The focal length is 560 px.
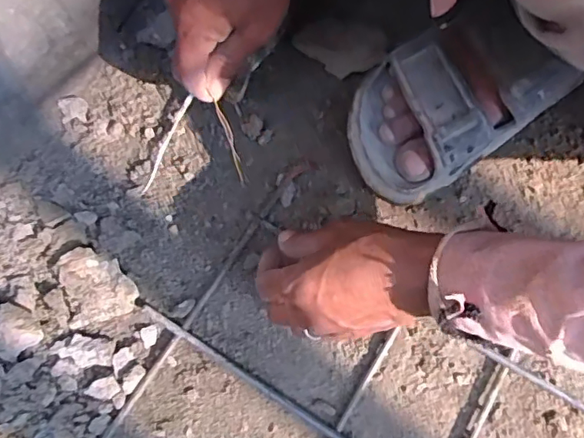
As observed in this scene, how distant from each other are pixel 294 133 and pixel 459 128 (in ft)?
0.432

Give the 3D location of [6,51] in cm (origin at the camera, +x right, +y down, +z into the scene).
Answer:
(-18.9, -11.1, 36.8)

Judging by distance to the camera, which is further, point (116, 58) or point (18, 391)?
point (116, 58)

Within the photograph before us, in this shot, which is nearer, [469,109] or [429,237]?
[429,237]

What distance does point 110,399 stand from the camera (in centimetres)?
40.1

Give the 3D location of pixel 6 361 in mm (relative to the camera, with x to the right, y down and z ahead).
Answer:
(-206, 103, 402)

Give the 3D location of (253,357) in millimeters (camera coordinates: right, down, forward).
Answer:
(-28, 104, 416)

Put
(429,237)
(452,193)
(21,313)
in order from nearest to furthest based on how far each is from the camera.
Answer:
1. (429,237)
2. (21,313)
3. (452,193)

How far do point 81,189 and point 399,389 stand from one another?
0.288m

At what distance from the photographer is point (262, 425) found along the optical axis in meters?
0.405

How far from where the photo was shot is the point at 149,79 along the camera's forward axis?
0.463 m

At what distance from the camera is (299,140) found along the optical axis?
456 mm

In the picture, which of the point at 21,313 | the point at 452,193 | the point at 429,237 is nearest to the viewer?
the point at 429,237

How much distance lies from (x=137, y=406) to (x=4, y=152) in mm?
214

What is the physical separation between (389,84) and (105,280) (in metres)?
0.262

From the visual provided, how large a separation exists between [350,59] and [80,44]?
21.2 centimetres

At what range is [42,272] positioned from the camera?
421mm

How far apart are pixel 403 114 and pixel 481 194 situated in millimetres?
94

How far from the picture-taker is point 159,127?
0.449 metres

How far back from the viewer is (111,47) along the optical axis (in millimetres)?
458

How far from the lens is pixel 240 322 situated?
423 millimetres

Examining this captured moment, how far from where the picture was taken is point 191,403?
407 mm
